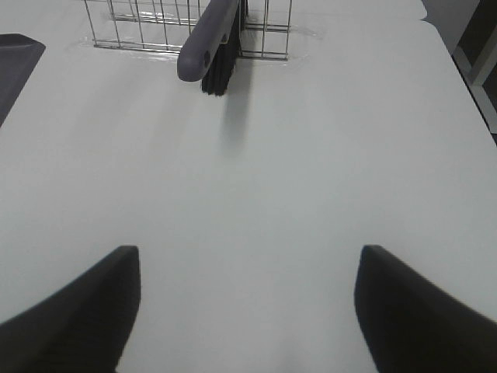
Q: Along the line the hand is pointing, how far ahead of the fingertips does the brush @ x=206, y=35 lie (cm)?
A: Something like 33.6 cm.
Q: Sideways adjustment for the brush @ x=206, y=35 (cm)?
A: My estimate is 3.8 cm to the left.
